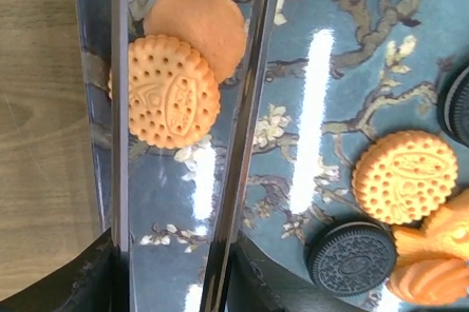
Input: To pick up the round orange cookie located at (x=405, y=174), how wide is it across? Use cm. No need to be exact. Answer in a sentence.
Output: The round orange cookie located at (x=405, y=174) is approximately 5 centimeters in width.
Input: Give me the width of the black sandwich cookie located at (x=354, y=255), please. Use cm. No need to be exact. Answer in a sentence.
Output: Edge to edge, the black sandwich cookie located at (x=354, y=255) spans 5 centimeters.
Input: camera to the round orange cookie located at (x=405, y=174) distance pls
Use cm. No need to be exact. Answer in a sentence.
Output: The round orange cookie located at (x=405, y=174) appears at a camera distance of 19 centimeters.
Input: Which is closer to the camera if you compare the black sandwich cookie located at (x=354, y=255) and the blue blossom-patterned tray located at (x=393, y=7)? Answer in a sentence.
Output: Between the black sandwich cookie located at (x=354, y=255) and the blue blossom-patterned tray located at (x=393, y=7), the one that comes first in depth is the blue blossom-patterned tray.
